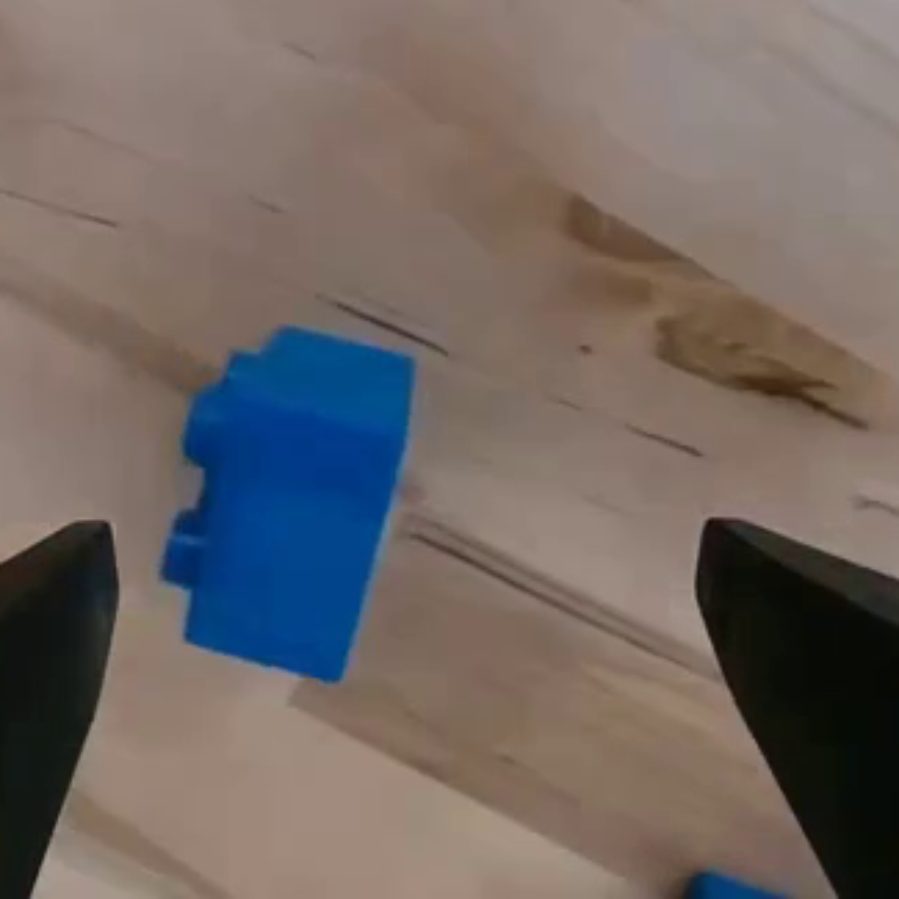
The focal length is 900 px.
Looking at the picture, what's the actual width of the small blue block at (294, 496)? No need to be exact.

Approx. 2 centimeters.

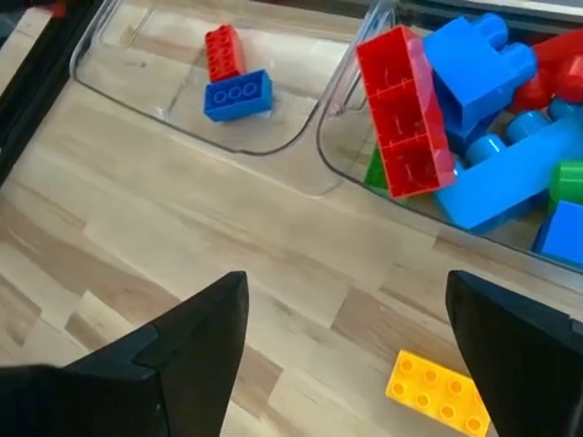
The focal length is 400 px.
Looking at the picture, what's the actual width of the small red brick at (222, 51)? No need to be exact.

Approx. 4 centimeters.

